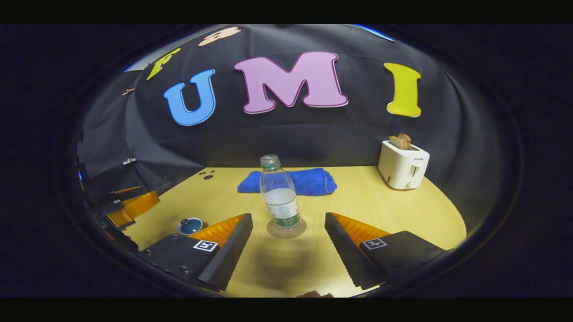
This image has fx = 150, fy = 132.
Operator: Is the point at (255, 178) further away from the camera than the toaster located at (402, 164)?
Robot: Yes.
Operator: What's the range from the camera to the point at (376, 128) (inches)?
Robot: 18.5 inches.
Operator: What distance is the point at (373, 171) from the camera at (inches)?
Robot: 21.9 inches.
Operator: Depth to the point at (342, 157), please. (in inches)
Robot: 23.2 inches.
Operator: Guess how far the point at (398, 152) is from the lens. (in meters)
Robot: 0.357 meters.
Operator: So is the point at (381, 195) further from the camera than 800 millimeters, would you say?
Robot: No.
